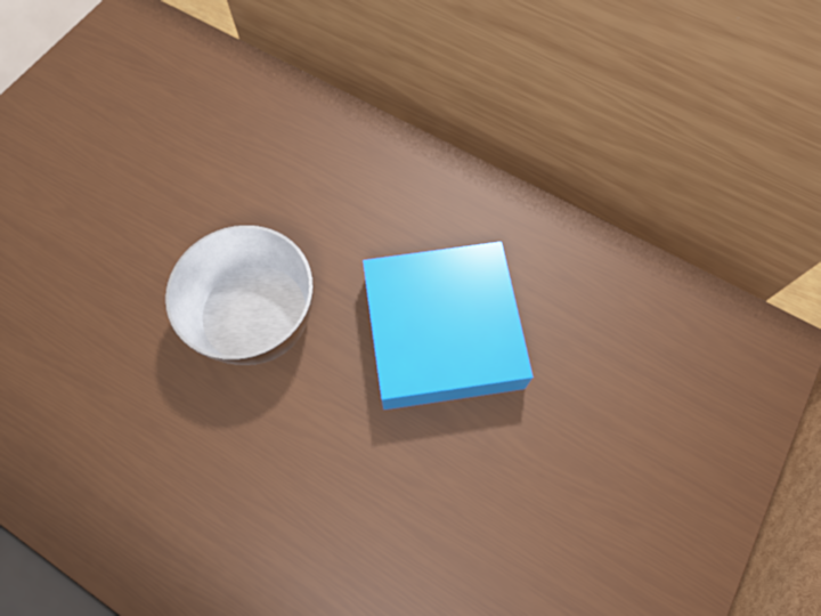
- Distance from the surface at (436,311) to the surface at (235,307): 0.288 m
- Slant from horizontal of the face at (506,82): 90°
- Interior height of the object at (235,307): 0.082 m
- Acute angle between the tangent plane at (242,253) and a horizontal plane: 75°
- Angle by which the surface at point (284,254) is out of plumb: 12°
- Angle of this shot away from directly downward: 22°
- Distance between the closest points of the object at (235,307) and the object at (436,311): 0.071 m
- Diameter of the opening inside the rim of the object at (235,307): 0.180 m
